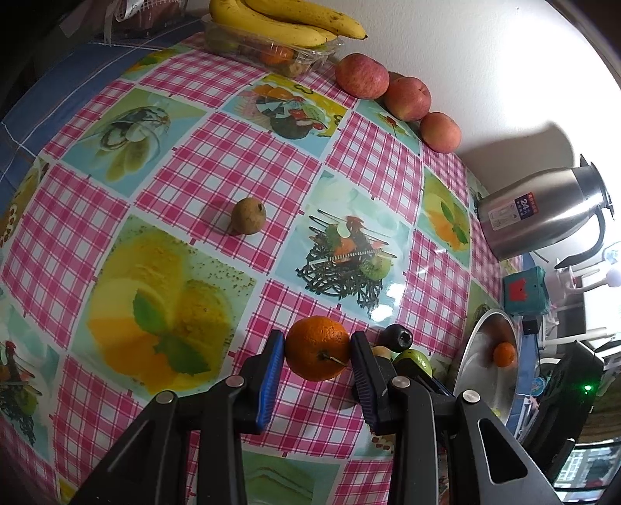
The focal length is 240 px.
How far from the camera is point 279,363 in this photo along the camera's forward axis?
0.098 metres

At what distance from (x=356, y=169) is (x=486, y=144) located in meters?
0.327

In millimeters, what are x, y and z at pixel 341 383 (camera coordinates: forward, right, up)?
(178, 22, -89)

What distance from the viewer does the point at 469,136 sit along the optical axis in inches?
12.67

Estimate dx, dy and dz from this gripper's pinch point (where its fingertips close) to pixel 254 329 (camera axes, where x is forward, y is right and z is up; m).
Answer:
(0.030, -0.042, -0.005)

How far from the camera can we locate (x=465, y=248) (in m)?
0.290

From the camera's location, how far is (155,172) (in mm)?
149

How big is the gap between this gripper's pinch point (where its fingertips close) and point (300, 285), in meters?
0.059

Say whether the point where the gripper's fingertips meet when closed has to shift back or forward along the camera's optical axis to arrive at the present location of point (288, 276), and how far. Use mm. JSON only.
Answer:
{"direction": "forward", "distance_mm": 49}

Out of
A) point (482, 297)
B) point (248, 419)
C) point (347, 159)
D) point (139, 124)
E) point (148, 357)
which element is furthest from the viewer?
point (482, 297)

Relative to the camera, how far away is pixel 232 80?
0.193m

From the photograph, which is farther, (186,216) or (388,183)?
(388,183)

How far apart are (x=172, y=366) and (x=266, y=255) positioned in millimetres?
107

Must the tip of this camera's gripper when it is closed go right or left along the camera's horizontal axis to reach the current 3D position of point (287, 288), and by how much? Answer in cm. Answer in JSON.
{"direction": "left", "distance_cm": 2.0}

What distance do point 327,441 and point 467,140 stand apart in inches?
20.04

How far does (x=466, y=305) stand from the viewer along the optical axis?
0.269 meters

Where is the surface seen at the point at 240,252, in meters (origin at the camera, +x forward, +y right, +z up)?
(0.168, -0.054, 0.016)

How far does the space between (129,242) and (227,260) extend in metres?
0.078

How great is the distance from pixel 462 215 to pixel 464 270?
9.5cm

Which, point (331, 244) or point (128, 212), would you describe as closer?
point (128, 212)

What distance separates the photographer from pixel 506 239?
0.308 m

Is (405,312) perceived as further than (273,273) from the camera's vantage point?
Yes

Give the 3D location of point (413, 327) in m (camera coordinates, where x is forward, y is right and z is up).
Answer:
(0.220, 0.098, -0.054)

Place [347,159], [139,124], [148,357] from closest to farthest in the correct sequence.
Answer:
[148,357] → [139,124] → [347,159]

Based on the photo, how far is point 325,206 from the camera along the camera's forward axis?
207mm

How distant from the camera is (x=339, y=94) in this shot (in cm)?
26.4

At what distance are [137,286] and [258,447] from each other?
0.474ft
